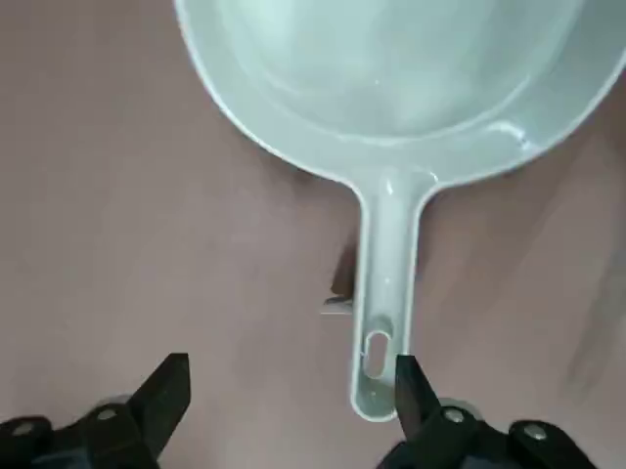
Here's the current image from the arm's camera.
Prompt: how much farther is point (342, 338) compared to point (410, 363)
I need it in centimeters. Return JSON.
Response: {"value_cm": 17}

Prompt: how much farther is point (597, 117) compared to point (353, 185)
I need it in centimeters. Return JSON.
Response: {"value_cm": 4}

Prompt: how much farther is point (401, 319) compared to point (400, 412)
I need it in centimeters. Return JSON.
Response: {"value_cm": 8}

